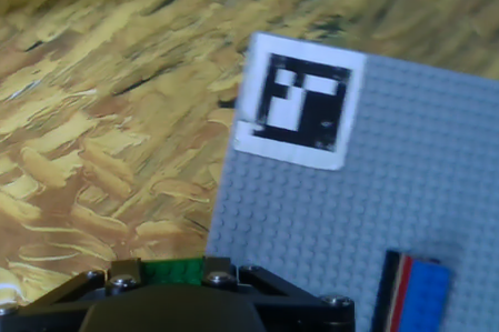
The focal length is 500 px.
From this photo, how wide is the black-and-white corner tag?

around 6.8 cm

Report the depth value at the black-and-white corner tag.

around 29.4 cm

